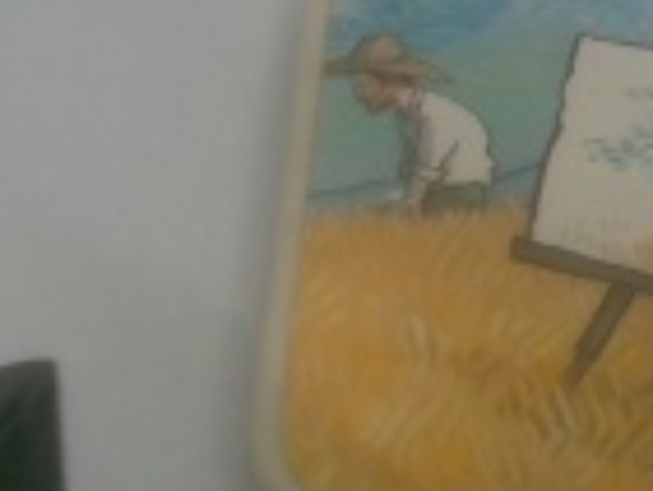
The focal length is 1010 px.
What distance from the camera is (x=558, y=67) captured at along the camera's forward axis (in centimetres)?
15.6

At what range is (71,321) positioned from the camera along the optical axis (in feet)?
0.50

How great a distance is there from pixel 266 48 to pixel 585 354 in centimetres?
7.7

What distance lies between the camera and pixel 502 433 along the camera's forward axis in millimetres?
130

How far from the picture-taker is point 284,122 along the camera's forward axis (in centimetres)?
16.9

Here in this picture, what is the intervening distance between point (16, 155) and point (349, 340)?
0.07 meters

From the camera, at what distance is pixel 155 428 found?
0.15m

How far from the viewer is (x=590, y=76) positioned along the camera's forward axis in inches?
6.12

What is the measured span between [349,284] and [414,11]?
4.8cm

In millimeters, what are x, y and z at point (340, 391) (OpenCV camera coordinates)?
(2, 19, 132)

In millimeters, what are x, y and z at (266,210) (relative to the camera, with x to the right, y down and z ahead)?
(-10, -5, 162)

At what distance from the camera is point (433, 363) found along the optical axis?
134 mm

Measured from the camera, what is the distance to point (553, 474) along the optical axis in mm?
127

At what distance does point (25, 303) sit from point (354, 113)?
0.189 feet

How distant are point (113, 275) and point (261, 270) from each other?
0.075ft

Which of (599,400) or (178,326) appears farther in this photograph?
(178,326)

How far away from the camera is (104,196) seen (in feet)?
0.53

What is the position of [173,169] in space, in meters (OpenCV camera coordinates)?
(-0.025, -0.012, 0.165)
